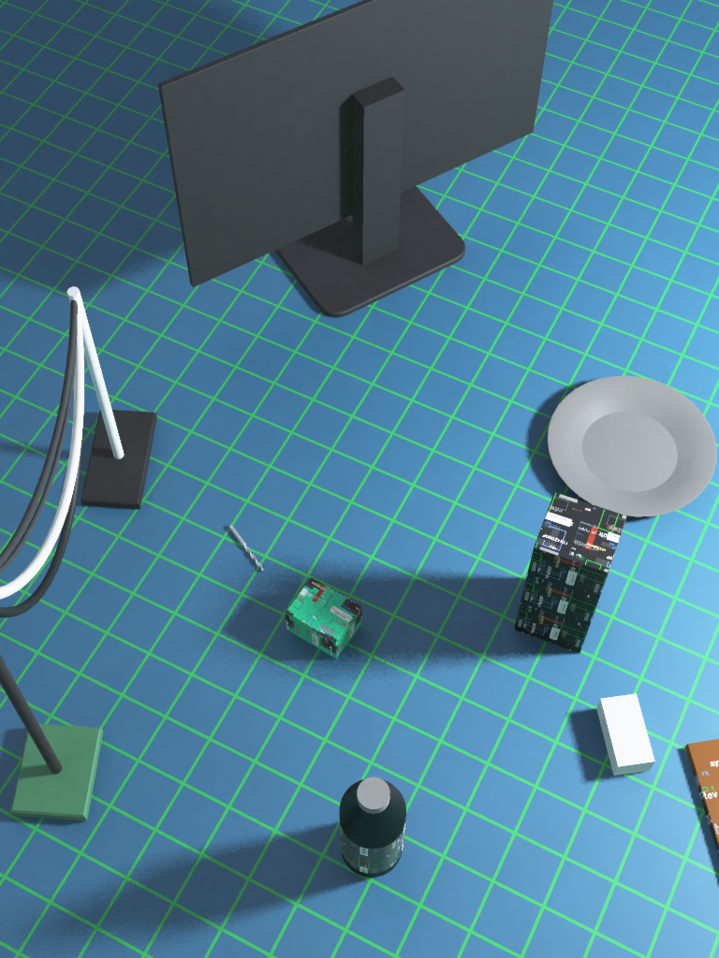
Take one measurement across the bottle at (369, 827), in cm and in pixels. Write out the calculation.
Real span ≈ 6.0 cm
Opposite edges: (340, 827), (404, 827)
Span in the image = 404 - 340 = 64 px
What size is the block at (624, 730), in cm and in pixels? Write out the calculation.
Real span ≈ 7.8 cm
Opposite edges: (616, 697), (635, 772)
Span in the image = √((635 - 616)² + (772 - 697)²) = 77 px
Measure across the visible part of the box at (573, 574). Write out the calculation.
Real span ≈ 7.4 cm
Opposite edges: (531, 560), (603, 584)
Span in the image = √((603 - 531)² + (584 - 560)²) = 76 px
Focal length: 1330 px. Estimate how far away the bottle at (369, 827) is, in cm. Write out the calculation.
Distance from the camera = focal length · real span / span in the image = 1330 · 6.0 / 64 = 124.7 cm
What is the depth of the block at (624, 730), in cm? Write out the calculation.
Distance from the camera = focal length · real span / span in the image = 1330 · 7.8 / 77 = 134.7 cm
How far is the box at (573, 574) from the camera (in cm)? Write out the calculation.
Distance from the camera = focal length · real span / span in the image = 1330 · 7.4 / 76 = 129.5 cm
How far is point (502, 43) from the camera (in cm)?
159.0
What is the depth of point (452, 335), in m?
1.68
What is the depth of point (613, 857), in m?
1.34
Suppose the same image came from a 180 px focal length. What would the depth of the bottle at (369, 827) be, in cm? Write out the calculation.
Distance from the camera = focal length · real span / span in the image = 180 · 6.0 / 64 = 16.9 cm
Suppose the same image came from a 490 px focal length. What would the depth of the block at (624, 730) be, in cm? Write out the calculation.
Distance from the camera = focal length · real span / span in the image = 490 · 7.8 / 77 = 49.6 cm
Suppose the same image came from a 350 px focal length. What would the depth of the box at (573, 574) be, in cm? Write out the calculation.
Distance from the camera = focal length · real span / span in the image = 350 · 7.4 / 76 = 34.1 cm
